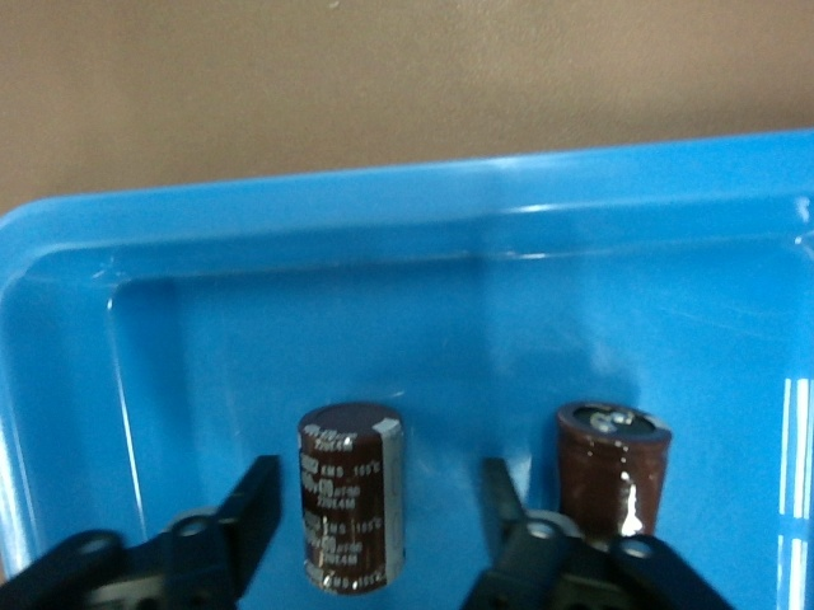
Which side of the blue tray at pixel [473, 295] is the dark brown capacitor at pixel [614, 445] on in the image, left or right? right
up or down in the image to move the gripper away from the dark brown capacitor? down
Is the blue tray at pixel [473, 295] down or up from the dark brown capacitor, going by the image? up
